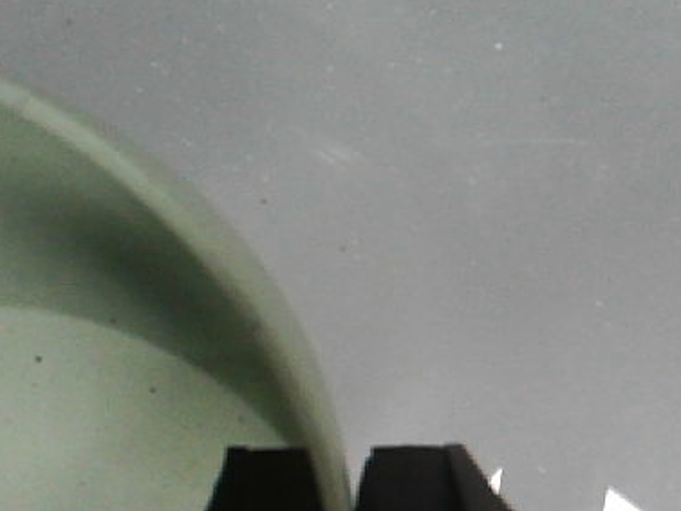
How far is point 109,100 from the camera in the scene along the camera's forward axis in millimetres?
180

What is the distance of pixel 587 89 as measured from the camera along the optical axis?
17.1 cm

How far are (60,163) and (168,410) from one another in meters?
0.046

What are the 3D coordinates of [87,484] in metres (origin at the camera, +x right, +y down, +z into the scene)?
(-0.045, 0.041, 0.157)

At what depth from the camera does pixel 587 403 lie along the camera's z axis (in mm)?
175

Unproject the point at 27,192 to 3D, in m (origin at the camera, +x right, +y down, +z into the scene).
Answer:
(-0.051, -0.010, 0.146)

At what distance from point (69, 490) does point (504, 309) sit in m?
0.088

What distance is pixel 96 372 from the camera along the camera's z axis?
15.6cm

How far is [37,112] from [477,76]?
83mm

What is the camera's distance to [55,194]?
0.480 feet

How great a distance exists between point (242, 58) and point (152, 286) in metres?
0.053

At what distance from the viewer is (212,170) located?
0.592 ft

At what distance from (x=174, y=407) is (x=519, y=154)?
81 millimetres

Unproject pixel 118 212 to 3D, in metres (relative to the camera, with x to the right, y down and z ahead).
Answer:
(-0.037, -0.007, 0.146)

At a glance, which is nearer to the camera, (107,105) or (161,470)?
(161,470)

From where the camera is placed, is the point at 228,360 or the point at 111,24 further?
the point at 111,24

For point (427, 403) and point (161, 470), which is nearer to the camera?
point (161, 470)

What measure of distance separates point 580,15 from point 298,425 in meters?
0.093

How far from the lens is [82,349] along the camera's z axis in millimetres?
156

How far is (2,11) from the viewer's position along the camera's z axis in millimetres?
183

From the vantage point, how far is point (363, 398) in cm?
18.2
